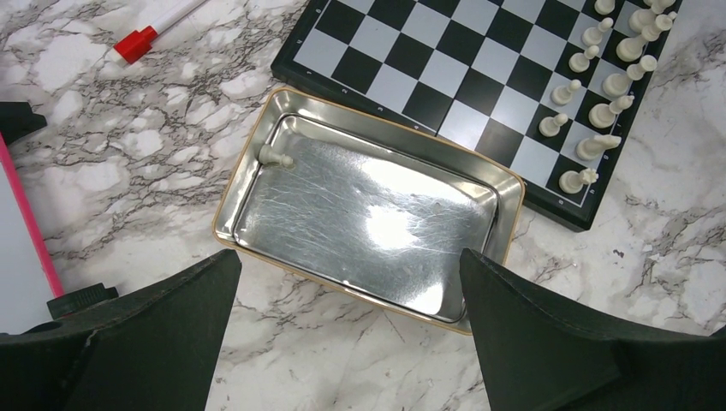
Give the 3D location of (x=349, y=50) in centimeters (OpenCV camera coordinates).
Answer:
(-1.3, -12.8, 29.7)

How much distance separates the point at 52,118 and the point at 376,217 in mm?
269

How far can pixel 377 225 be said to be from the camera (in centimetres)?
29.1

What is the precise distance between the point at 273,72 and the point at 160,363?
0.26 metres

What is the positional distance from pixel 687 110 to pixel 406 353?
32.7 centimetres

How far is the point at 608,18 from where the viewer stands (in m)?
0.32

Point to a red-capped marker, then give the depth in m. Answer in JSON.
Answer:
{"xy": [150, 34], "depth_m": 0.297}

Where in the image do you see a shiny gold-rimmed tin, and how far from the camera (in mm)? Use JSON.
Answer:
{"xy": [386, 215], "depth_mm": 293}

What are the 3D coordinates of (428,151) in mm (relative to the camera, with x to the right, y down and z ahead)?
(47, -44, 282)

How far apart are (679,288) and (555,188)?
0.14m

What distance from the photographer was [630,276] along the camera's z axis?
0.988 feet

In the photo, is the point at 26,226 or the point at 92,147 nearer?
the point at 26,226

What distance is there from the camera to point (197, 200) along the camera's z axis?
289mm

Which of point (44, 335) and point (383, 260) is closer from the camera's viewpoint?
point (44, 335)

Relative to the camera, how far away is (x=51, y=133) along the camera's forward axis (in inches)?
11.41

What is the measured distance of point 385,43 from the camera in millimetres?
300

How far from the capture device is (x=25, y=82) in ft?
0.97

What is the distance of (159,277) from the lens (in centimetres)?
27.9

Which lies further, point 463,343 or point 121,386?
point 463,343
